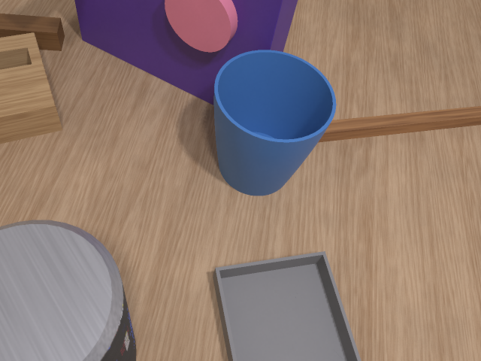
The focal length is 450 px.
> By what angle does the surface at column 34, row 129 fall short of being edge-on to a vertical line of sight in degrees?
roughly 0°
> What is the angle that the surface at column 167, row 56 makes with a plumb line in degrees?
roughly 0°
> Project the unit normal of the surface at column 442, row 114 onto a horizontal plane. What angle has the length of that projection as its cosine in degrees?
roughly 90°
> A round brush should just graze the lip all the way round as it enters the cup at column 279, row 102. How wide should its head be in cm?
roughly 7.5 centimetres
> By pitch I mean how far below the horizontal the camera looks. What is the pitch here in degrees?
roughly 56°
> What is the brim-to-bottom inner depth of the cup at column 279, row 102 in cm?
roughly 7.5 centimetres
